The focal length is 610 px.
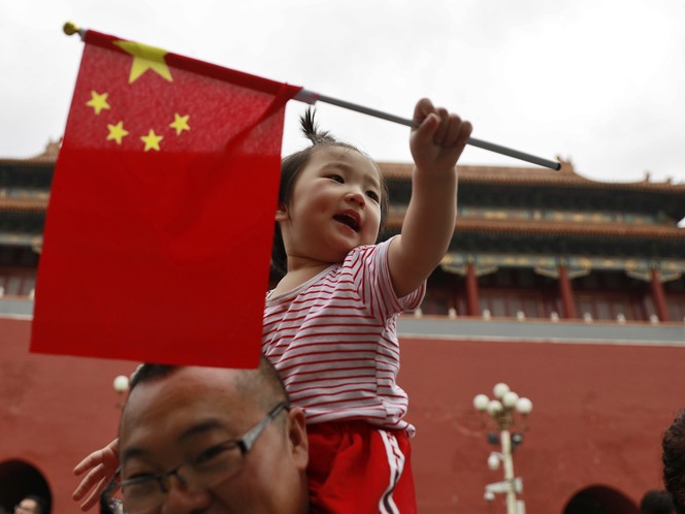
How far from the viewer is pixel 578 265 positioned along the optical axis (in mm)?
12344

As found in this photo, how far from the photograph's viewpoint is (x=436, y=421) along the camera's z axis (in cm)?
943

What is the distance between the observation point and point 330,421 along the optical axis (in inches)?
42.1

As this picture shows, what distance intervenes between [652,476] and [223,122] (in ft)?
33.5

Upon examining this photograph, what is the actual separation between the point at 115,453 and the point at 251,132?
70cm

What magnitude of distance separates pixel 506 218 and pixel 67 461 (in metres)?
9.52

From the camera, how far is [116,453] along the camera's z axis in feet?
4.02

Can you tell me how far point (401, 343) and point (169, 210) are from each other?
30.5 feet

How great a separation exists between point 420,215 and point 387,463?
43 centimetres

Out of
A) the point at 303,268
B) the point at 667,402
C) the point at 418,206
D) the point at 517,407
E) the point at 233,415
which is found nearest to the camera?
the point at 233,415

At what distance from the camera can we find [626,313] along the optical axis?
12.8 metres

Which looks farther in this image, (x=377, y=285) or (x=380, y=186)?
(x=380, y=186)

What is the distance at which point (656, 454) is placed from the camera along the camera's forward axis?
31.1 ft

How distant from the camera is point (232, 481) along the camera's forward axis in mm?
809

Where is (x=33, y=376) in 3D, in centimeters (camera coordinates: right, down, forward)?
(-477, 184, 925)

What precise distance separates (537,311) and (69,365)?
8.82 m

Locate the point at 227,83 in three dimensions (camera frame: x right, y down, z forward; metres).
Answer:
(-0.21, -0.32, 1.12)

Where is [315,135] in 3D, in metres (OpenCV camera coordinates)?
(-0.07, -0.32, 1.61)

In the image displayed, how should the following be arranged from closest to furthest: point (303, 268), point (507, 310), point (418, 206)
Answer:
point (418, 206) → point (303, 268) → point (507, 310)

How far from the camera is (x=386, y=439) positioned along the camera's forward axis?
3.63 feet

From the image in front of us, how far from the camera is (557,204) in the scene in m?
13.9

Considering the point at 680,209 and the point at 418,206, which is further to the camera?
the point at 680,209

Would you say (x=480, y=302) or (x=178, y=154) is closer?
(x=178, y=154)
